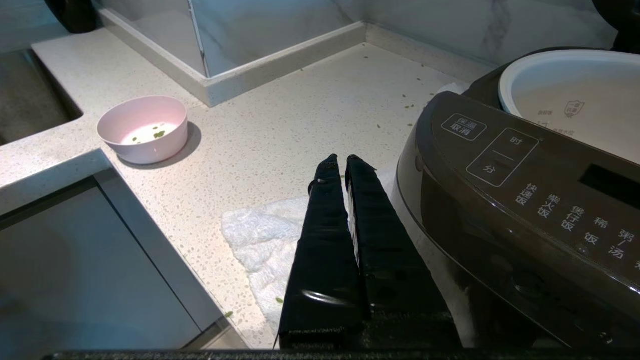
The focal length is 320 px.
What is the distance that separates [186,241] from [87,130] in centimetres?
28.8

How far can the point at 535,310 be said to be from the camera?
0.479 ft

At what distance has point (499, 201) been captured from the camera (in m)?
0.151

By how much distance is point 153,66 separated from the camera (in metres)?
0.642

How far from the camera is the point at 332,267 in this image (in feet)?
0.277

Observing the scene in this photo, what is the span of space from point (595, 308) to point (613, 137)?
0.324 metres

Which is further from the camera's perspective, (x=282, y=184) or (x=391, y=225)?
(x=282, y=184)

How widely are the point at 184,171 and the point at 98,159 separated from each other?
15.3 centimetres

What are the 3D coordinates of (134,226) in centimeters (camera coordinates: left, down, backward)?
(34.7, 8.6, -60.1)

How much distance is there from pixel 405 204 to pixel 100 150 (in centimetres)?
47.0

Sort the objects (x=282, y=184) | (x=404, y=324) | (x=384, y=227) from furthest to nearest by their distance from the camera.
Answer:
(x=282, y=184), (x=384, y=227), (x=404, y=324)

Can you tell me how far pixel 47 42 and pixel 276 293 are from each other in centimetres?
81.4

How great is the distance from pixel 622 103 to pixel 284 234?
1.231ft

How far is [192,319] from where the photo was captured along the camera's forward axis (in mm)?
901

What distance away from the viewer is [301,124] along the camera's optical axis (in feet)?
1.681

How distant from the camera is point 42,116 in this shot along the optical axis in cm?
79.2

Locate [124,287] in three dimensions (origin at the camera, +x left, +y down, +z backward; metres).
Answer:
(0.403, 0.222, -0.662)

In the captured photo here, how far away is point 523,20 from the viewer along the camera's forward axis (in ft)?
1.684

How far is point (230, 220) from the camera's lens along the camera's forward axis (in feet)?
1.199

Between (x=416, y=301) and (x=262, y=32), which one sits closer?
(x=416, y=301)

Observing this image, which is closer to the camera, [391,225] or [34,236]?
[391,225]

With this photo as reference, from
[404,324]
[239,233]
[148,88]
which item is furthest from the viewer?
[148,88]

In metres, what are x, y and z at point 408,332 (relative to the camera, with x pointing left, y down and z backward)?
(-0.019, 0.032, -0.068)
